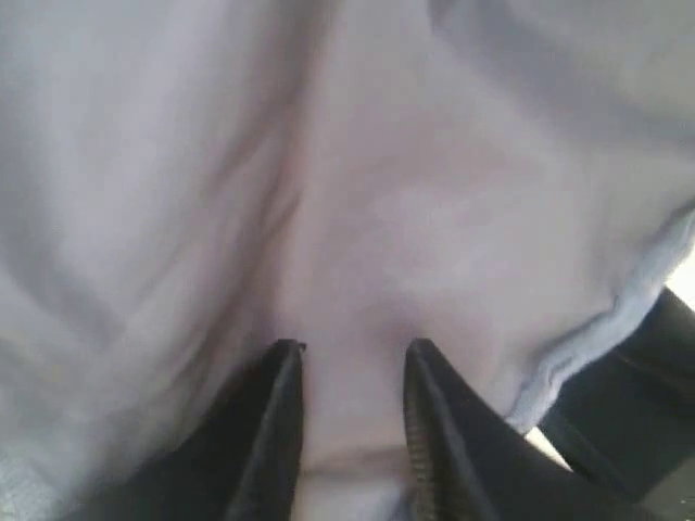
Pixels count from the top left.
**Estimate the distance that separates the spot at pixel <245, 429> and the spot at pixel <257, 456>. (Unit: mm)**
8 mm.

**Could you estimate how far the spot at pixel <464, 448> is from the camera?
[A] 42 mm
[B] 135 mm
[C] 75 mm**
C

**Range to the spot at pixel <257, 456>?
[A] 113 mm
[B] 268 mm
[C] 174 mm
[D] 74 mm**
D

**Given the spot at pixel <148, 502> and the spot at pixel <278, 358>, return the one farther from the camera.
[A] the spot at pixel <148, 502>
[B] the spot at pixel <278, 358>**
B

**Now find how far the spot at pixel <278, 358> is from the spot at pixel <255, 458>.
[A] 59 mm
[B] 31 mm
[C] 17 mm
[D] 111 mm**
B

**distance camera the spot at pixel <255, 458>
[A] 157 mm
[B] 73 mm
[C] 729 mm
[D] 338 mm**
B

**distance camera the spot at pixel <231, 494>
[A] 44 mm
[B] 64 mm
[C] 136 mm
[D] 93 mm**
B

